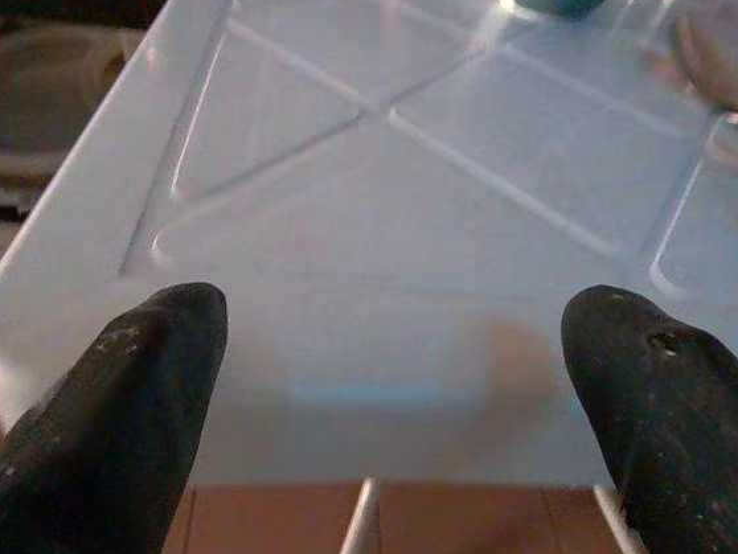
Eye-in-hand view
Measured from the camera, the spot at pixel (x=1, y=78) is 0.918 m away.
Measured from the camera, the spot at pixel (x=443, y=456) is 0.120 m away.
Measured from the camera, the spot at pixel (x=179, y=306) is 0.082 m away.
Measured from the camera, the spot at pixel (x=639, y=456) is 0.074 m away.
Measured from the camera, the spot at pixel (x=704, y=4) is 0.426 m away.
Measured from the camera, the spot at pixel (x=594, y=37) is 0.322 m away.
